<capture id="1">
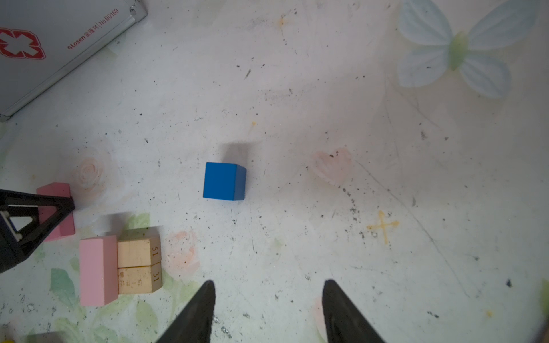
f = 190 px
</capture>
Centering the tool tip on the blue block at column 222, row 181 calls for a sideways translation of 1.5 in left.
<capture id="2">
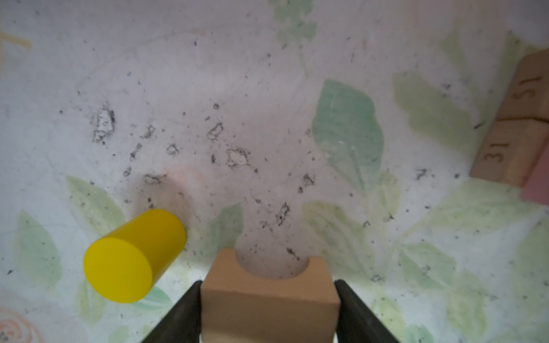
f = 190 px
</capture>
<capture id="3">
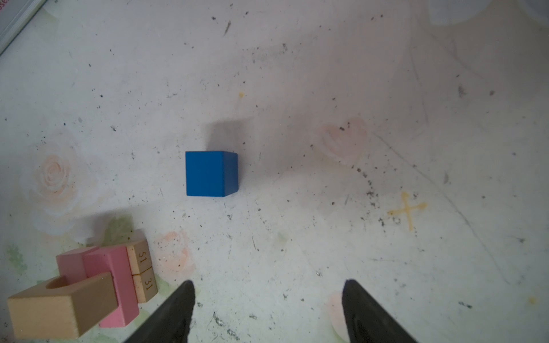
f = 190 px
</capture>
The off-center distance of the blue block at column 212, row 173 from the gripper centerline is 1.5 in left.
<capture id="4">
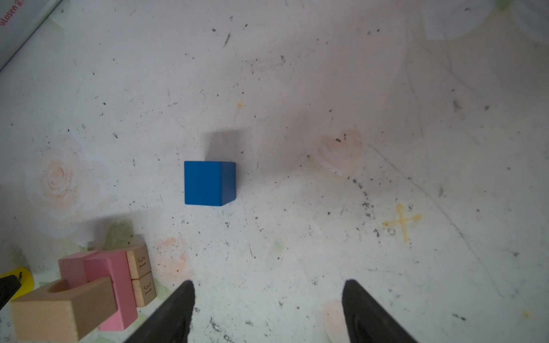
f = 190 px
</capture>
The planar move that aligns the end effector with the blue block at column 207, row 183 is 1.7 in left and 1.0 in up.
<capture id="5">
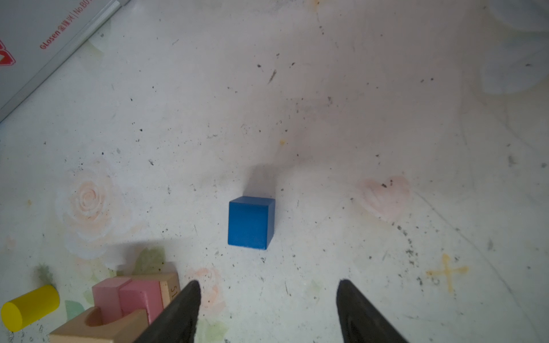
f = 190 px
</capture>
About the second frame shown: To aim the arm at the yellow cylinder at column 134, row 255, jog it 2.1 in left and 1.1 in up.
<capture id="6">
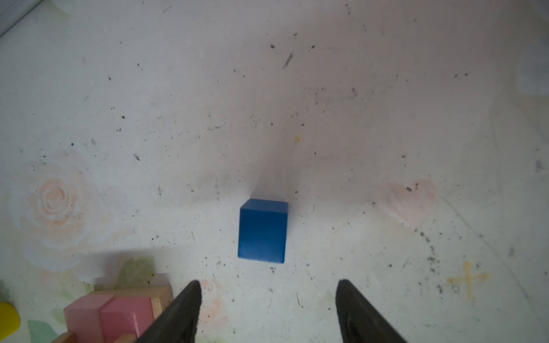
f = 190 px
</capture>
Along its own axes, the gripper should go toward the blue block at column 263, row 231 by 0.1 in left and 0.4 in up.
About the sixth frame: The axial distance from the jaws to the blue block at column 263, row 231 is 1.2 in.
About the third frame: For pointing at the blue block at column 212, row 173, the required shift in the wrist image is up.
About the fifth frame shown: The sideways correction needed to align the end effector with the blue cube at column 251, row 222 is 0.4 in left.
